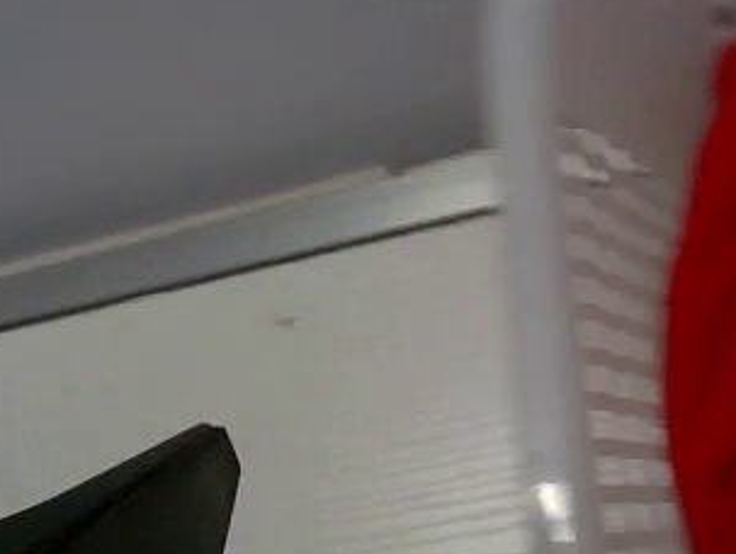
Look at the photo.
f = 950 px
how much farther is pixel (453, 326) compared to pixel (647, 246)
8.3 cm

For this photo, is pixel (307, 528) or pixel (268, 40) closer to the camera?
pixel (268, 40)

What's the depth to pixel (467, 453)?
31.2 cm

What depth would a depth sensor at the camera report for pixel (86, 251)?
41.4 cm

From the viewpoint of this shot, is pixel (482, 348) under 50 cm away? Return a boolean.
true

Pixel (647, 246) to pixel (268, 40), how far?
12.3 cm

